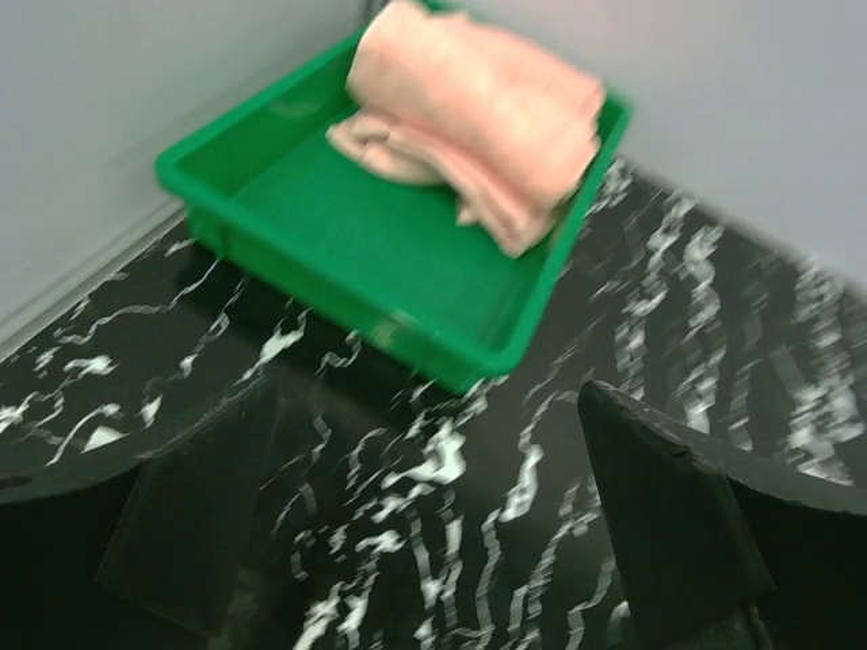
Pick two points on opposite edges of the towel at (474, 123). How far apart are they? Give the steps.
Actual span: about 19.8 cm
Endpoints: (355, 56), (578, 181)
Span in pixels = sqrt((578 - 355)^2 + (181 - 56)^2) = 256 px
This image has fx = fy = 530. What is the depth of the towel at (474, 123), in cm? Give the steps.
Depth = focal length * actual span / span in pixels = 530 * 19.8 / 256 = 41.0 cm
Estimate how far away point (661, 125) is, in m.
0.533
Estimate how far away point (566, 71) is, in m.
0.475
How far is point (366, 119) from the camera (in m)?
0.434
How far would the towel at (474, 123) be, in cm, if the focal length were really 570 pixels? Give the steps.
Depth = focal length * actual span / span in pixels = 570 * 19.8 / 256 = 44.1 cm
